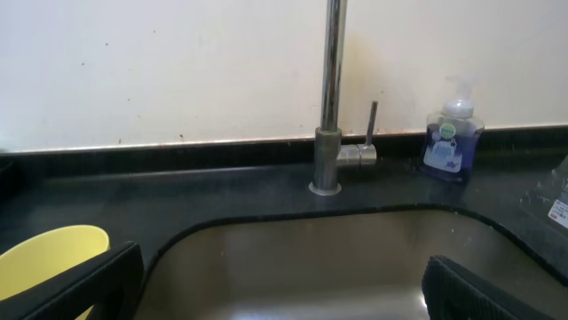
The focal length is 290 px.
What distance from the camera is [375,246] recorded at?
1.302 feet

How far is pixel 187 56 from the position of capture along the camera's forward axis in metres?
0.405

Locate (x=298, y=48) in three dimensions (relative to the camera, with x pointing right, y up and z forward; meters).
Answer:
(0.023, 0.163, 0.414)

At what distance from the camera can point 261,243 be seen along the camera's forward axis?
1.224 feet

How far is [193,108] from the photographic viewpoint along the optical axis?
0.439 meters

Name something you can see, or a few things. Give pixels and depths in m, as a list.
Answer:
- yellow cup [49,259]: 0.234 m
- sink [311,259]: 0.392 m
- cream wall [178,62]: 0.407 m
- faucet [333,89]: 0.356 m
- soap bottle [453,133]: 0.414 m

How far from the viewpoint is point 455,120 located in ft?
1.351

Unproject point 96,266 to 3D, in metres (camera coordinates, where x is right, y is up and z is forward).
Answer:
(-0.050, -0.028, 0.077)

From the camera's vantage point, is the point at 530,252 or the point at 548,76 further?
the point at 548,76

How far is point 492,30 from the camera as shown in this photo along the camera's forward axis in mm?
436

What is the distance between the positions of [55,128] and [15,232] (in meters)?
0.155

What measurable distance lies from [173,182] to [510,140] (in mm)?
576

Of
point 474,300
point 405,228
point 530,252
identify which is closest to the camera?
point 474,300

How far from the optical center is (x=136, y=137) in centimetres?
44.9

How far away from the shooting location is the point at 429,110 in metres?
0.483

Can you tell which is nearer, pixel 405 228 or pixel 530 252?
pixel 530 252

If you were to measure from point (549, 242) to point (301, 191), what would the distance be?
28.7cm

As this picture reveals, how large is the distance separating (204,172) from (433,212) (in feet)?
1.115
